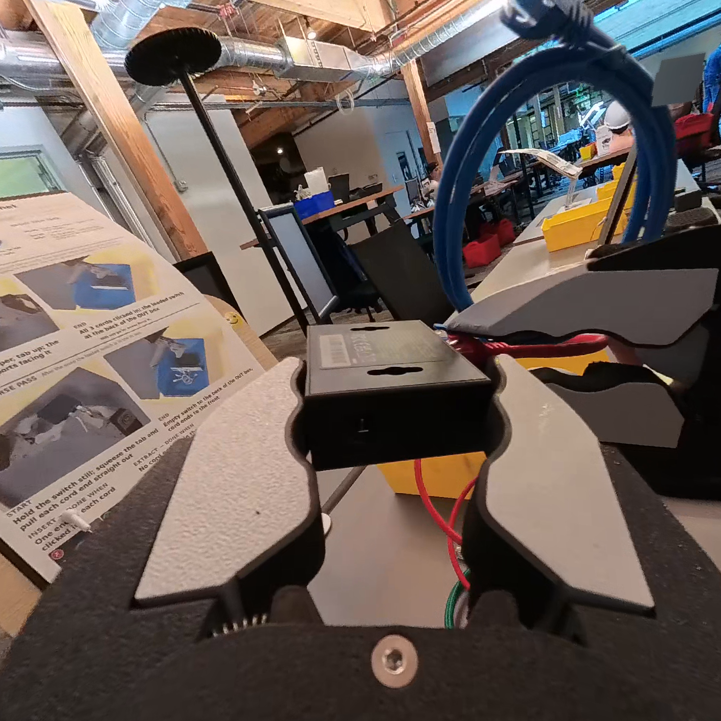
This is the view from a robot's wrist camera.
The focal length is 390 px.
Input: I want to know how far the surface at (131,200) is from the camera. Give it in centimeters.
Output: 456.7
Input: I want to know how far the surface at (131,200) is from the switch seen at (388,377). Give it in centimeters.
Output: 530.1
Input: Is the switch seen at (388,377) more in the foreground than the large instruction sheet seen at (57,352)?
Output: Yes
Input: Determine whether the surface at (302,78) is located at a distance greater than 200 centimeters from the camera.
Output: Yes
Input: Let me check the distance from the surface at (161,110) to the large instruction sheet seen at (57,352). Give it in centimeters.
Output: 582.0
